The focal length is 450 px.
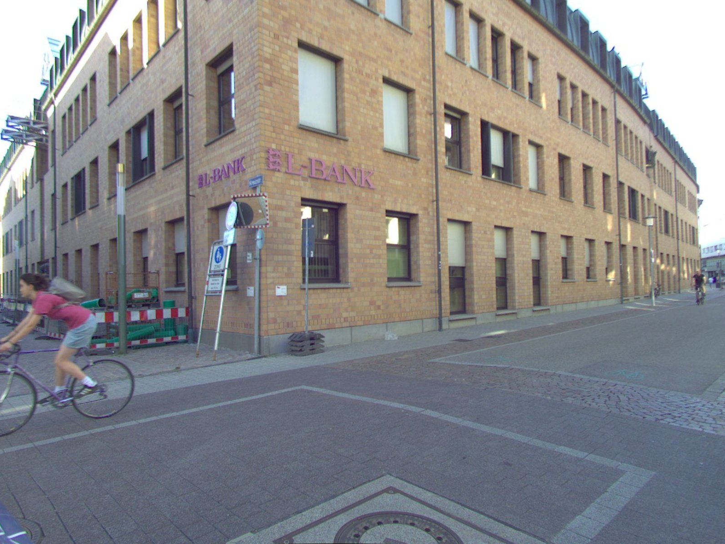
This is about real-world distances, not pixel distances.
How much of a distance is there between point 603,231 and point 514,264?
1027cm

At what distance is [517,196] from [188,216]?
12.6 meters

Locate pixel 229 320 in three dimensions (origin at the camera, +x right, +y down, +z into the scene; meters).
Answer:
(-3.26, 1.16, 10.87)

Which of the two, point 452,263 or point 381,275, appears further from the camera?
point 452,263

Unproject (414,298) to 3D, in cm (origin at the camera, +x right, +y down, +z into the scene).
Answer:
(153, 78, 1356)

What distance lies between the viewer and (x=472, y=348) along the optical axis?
35.3 ft

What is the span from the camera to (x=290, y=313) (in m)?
10.3

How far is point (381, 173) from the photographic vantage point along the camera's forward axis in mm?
12693

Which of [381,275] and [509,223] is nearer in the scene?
[381,275]

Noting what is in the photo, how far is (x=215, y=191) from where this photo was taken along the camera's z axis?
11.4 m

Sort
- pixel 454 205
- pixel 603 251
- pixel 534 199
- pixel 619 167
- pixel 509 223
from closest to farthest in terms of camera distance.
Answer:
1. pixel 454 205
2. pixel 509 223
3. pixel 534 199
4. pixel 603 251
5. pixel 619 167

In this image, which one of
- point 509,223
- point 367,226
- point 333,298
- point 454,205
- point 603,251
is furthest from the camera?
point 603,251

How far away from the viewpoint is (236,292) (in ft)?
34.6

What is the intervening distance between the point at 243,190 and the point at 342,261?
3.12m

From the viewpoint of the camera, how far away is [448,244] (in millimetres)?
14986

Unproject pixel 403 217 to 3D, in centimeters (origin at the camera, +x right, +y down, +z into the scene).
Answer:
(124, -162, 1381)

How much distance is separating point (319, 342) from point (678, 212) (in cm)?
4892

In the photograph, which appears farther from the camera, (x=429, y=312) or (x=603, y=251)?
(x=603, y=251)

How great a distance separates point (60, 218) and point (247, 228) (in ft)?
68.9

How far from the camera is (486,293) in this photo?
54.0 ft

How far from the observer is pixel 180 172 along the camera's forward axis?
12.9m

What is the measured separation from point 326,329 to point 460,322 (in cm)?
591

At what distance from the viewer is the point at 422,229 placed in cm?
1395
